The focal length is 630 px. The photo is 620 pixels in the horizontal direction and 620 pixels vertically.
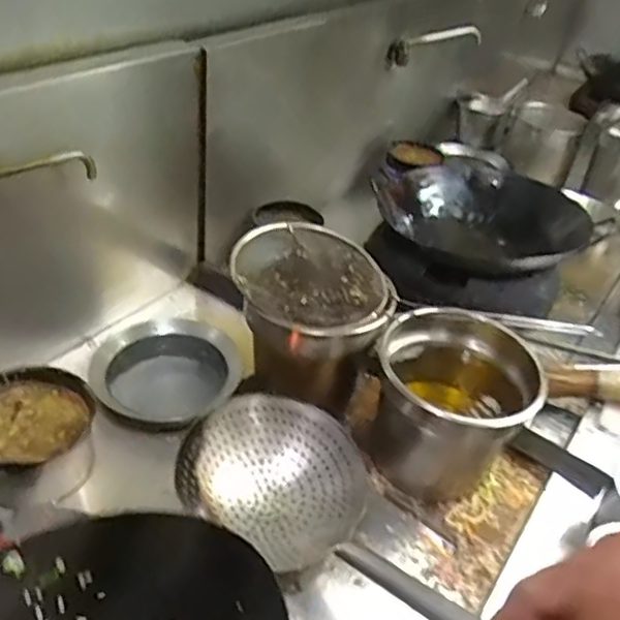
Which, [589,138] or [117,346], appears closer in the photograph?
[117,346]

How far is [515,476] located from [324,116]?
1.15 meters

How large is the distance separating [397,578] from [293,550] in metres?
0.14

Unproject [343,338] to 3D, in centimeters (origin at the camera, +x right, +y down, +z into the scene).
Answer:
(4.8, 4.1, 90.4)

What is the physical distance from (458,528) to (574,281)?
85.9cm

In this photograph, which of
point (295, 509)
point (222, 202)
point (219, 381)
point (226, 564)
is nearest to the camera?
point (226, 564)

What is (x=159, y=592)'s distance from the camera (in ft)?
2.21

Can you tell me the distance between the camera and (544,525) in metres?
1.02

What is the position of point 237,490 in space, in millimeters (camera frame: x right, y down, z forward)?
(-101, 250, 878)

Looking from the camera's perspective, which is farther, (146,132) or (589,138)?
(589,138)

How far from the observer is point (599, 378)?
1118 millimetres

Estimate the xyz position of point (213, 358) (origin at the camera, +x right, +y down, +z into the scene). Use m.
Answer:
(-0.177, 0.088, 1.159)

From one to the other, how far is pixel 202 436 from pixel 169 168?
0.62 meters

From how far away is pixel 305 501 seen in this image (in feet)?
2.91

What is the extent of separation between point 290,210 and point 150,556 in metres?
0.86

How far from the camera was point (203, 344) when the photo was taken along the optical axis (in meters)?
1.15

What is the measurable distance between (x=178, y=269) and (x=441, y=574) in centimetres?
80.0

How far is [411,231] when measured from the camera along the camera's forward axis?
138.9 centimetres

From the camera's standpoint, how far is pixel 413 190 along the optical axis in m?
1.45

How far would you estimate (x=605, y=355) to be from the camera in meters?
1.20

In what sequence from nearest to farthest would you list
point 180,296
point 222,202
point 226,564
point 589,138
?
1. point 226,564
2. point 180,296
3. point 222,202
4. point 589,138

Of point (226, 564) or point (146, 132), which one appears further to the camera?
point (146, 132)

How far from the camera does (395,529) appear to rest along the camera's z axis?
2.991ft
